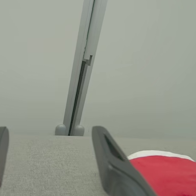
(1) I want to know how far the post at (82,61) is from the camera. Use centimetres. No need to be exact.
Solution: ~73 cm
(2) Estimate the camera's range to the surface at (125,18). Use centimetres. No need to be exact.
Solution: ~73 cm
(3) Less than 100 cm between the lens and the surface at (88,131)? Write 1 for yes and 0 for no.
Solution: 1
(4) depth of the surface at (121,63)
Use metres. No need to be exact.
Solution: ~0.78 m
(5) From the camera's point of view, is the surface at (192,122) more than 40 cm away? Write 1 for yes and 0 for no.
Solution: 1
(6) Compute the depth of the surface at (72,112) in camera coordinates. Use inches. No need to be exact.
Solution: ~31 in
